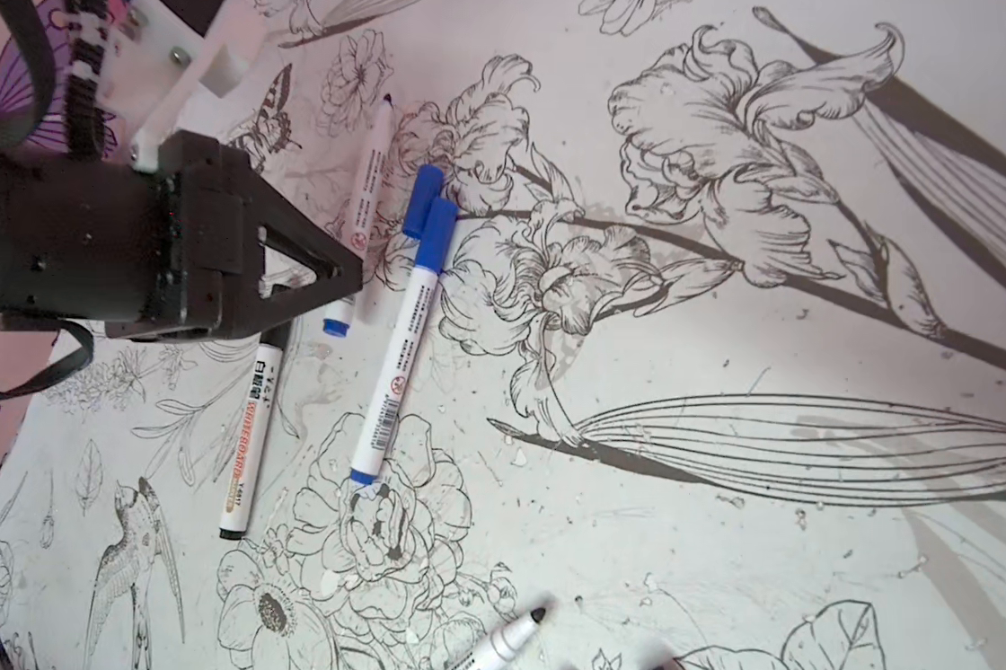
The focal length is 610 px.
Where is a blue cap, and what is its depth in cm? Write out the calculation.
Pixel: (430, 177)
Edge pixels: (412, 237), (433, 166)
Apparent size = √((433 - 412)² + (237 - 166)²) = 74 px
Real size ≈ 3.6 cm
Depth = focal length × real size / apparent size = 610 × 3.6 / 74 = 29.7 cm
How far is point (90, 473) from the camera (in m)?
0.432
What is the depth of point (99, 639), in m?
0.393
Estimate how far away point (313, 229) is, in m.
0.278
